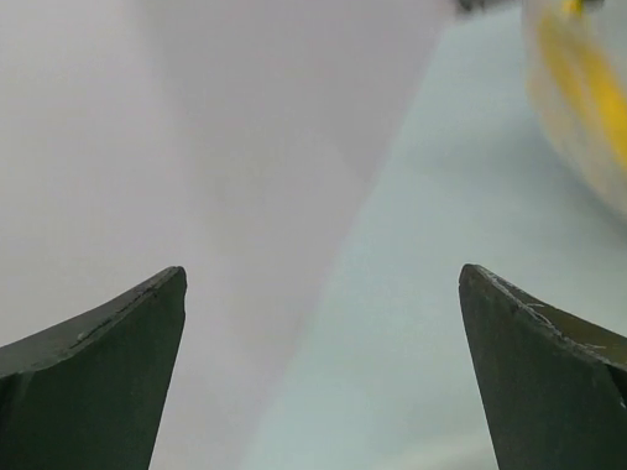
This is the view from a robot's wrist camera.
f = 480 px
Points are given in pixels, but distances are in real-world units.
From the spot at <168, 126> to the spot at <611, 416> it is 58.5 centimetres.
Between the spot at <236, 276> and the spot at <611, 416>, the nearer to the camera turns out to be the spot at <611, 416>.
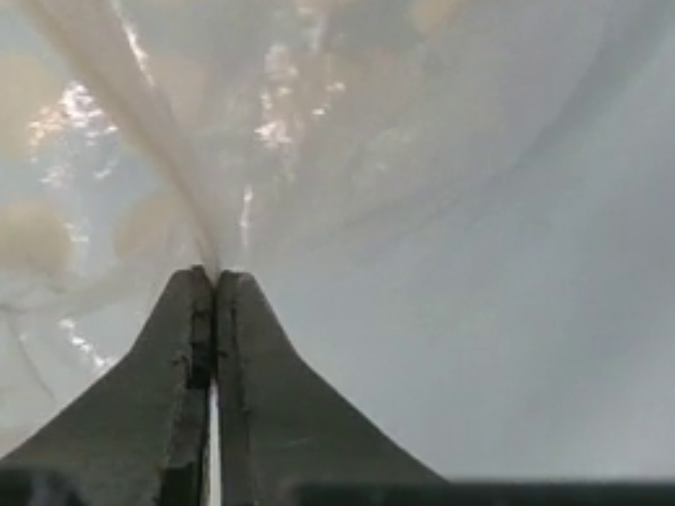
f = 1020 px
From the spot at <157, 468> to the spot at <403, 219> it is 27.2 centimetres.
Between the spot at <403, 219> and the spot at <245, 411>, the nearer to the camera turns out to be the spot at <245, 411>.
